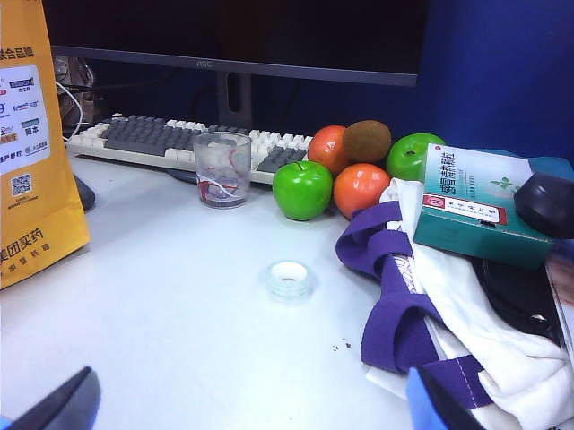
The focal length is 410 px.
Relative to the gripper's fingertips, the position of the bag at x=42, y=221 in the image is higher.
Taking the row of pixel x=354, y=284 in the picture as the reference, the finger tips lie below it.
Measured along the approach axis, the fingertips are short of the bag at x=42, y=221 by 27.6 cm.
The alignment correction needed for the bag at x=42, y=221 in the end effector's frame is 24.5 cm to the left and 13.8 cm down.
